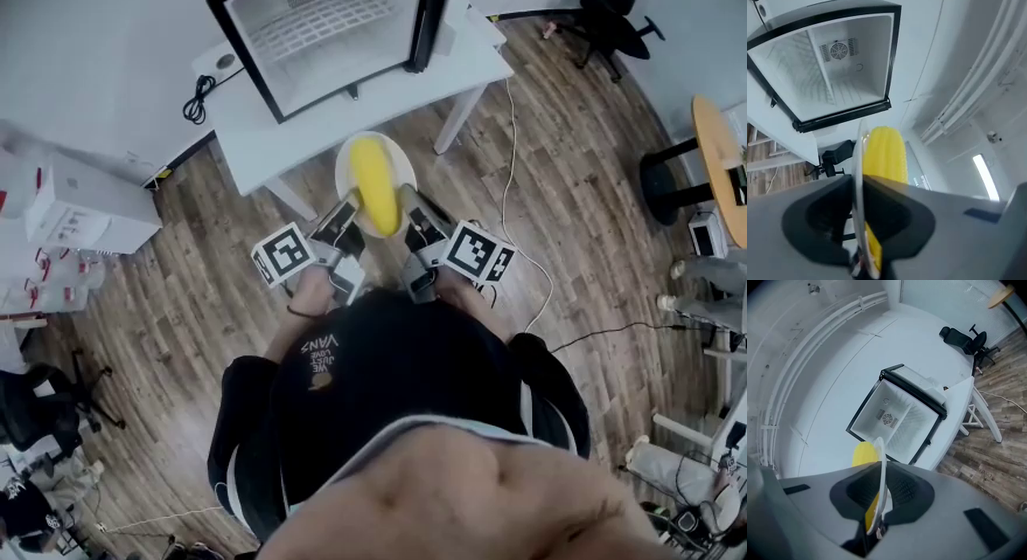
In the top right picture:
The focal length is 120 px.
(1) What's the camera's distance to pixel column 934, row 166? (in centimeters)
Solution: 293.2 centimeters.
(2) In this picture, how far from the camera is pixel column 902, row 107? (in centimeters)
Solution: 211.0 centimeters.
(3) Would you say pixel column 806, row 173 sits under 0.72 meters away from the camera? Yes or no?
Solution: No.
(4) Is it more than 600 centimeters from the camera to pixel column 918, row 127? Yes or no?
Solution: No.
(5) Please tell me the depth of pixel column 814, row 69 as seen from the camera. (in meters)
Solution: 0.441 meters.
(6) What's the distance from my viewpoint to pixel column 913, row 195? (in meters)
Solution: 0.079 meters.
